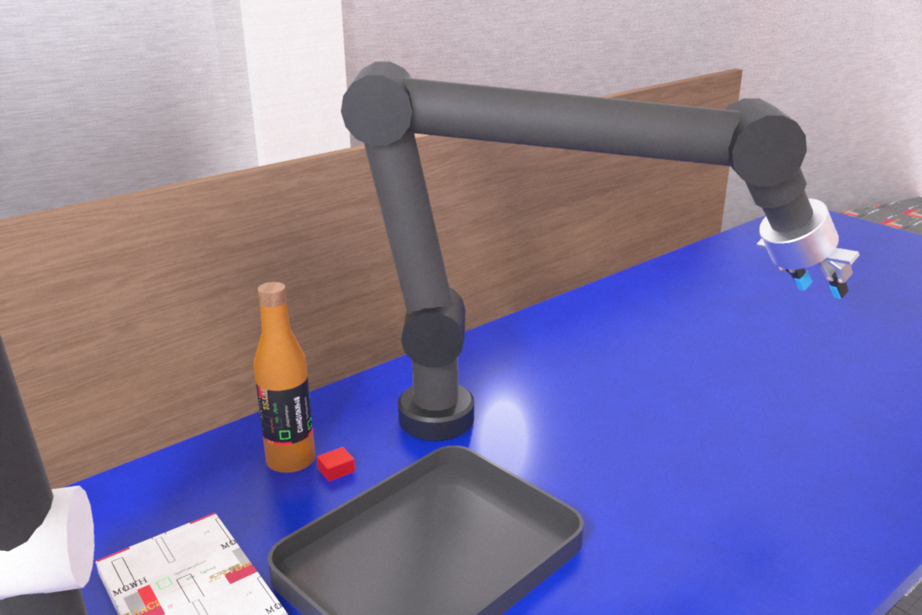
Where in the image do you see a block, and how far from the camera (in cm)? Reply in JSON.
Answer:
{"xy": [336, 464], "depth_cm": 100.1}

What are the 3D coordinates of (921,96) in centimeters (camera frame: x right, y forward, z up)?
(237.6, 435.5, 109.0)

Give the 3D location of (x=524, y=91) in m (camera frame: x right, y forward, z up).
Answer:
(0.068, 0.906, 0.231)

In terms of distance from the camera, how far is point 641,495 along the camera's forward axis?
97.3 cm

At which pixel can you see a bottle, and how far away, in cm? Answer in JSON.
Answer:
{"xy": [282, 387], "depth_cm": 96.5}

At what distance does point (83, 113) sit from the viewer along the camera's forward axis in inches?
107.38

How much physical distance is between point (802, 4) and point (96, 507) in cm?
378.7

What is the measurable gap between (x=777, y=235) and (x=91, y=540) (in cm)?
76.6

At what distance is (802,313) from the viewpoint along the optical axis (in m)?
1.39

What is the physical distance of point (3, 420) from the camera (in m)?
0.58

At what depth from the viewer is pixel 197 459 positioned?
104.2 centimetres

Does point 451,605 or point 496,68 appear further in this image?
point 496,68

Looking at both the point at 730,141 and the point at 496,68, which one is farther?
the point at 496,68

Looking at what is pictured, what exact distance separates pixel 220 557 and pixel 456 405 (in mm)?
351

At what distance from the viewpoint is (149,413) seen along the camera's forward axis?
125.3 cm

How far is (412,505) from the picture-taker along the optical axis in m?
0.95

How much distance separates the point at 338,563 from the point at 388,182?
0.41 m

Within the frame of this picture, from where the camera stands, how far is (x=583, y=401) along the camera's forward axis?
115.5cm

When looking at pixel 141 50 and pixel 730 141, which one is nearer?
pixel 730 141
